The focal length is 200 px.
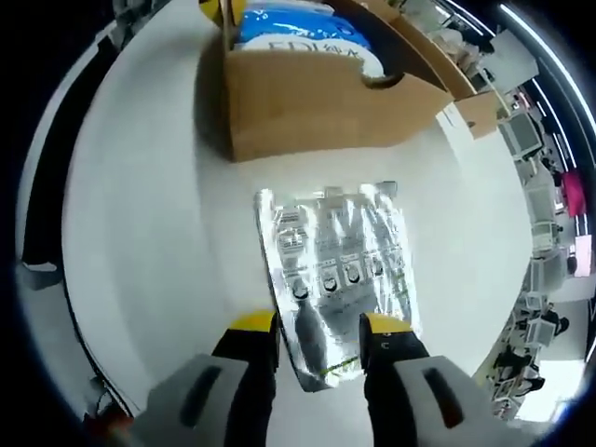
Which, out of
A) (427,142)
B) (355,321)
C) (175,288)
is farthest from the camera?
(427,142)

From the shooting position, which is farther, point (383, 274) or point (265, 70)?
point (383, 274)

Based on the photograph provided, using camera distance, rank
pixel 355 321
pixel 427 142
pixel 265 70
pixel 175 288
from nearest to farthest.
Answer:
pixel 265 70, pixel 175 288, pixel 355 321, pixel 427 142

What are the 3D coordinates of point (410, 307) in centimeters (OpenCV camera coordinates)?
(9.5, 7.7, 15.9)

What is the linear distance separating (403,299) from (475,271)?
0.518ft

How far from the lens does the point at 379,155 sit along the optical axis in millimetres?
179

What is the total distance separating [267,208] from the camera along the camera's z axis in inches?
5.48

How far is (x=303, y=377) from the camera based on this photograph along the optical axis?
0.122 m

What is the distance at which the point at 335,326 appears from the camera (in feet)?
0.449

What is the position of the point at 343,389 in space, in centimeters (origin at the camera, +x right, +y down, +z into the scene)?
(2.9, 14.6, 12.9)

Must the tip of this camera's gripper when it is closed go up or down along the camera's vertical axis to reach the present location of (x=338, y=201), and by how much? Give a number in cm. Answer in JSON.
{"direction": "up", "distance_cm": 7.6}

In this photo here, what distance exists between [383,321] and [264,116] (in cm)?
12.6

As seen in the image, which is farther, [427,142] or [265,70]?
[427,142]

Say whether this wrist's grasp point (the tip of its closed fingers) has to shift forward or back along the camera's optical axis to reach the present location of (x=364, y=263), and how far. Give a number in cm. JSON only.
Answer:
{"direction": "forward", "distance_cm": 2.5}

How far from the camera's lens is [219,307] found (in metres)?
0.119

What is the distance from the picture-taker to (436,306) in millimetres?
171

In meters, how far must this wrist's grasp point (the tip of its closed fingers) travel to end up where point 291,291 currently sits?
0.028

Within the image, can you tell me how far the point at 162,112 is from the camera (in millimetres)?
125

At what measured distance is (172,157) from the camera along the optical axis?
0.409 feet

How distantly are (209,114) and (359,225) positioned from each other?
0.168 m

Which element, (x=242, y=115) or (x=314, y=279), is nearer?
(x=242, y=115)

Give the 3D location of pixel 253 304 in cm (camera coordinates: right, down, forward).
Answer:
(-4.0, 5.4, 12.6)

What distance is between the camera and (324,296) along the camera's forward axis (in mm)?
138

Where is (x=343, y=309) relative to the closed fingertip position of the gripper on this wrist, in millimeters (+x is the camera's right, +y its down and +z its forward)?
(14, 8, 13)

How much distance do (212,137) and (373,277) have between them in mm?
178

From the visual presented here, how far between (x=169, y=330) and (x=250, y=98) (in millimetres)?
161

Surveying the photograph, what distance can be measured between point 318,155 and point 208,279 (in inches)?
5.11
